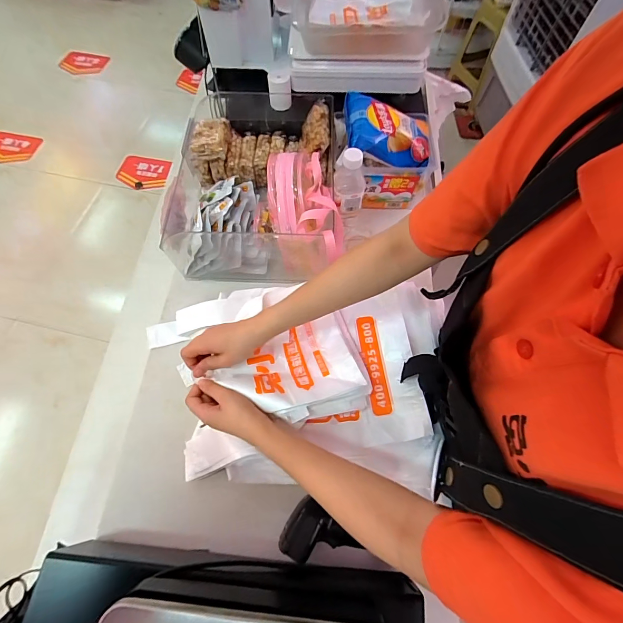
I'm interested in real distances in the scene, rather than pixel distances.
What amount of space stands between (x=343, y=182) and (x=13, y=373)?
140.2 centimetres

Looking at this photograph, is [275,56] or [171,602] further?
[275,56]

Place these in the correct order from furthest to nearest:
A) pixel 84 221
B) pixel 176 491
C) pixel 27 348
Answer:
pixel 84 221 → pixel 27 348 → pixel 176 491

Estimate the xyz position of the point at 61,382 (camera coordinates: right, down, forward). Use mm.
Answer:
(-895, 256, 1253)

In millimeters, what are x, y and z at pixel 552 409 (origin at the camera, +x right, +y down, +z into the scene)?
(142, 58, 206)

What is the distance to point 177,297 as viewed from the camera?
0.648 m

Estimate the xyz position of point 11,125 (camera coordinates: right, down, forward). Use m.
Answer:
(-1.633, -1.014, 1.904)

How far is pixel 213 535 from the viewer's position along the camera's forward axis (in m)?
0.477

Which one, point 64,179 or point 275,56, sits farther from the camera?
point 64,179

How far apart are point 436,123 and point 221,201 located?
2.470ft

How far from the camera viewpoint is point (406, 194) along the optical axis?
2.247 feet

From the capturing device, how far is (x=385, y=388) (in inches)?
20.96

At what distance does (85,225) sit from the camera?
1534 mm

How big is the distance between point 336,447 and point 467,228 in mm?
338

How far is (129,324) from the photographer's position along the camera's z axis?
823mm

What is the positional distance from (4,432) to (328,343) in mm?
1304

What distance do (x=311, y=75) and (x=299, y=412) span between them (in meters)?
0.607

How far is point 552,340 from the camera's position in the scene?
8.47 inches

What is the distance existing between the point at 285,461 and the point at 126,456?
282 mm

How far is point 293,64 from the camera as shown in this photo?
25.29 inches

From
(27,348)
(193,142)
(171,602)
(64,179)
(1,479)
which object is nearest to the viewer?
(171,602)

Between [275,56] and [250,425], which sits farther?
[275,56]

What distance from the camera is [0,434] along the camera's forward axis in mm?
1184
